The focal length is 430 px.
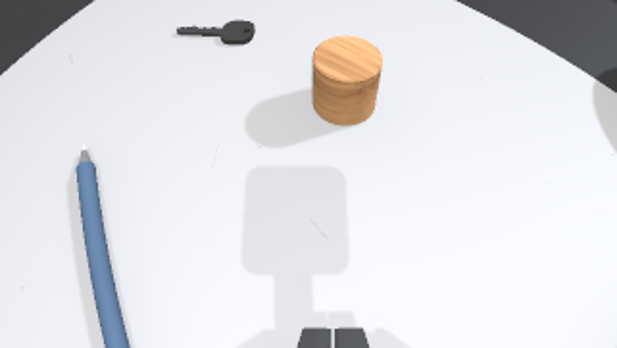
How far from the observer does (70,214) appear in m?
0.187

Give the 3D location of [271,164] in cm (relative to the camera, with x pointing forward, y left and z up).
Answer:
(19.9, 1.7, 0.4)

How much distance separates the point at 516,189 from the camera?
0.625ft

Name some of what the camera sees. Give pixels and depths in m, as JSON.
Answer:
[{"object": "cylinder", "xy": [346, 79], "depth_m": 0.184}, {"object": "pen", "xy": [106, 287], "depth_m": 0.158}, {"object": "key", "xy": [227, 31], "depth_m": 0.247}]

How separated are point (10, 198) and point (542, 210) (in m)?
0.271

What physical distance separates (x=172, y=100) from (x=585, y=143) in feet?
0.750

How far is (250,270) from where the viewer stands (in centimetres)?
17.1

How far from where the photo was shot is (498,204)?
186mm

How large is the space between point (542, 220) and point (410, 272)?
7.2cm

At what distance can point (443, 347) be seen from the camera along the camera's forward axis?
0.499ft

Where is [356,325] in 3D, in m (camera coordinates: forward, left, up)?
(0.158, -0.018, -0.058)

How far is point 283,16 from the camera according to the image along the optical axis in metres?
0.260

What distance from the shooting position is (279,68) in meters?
0.234

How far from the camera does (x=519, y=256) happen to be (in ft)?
0.564
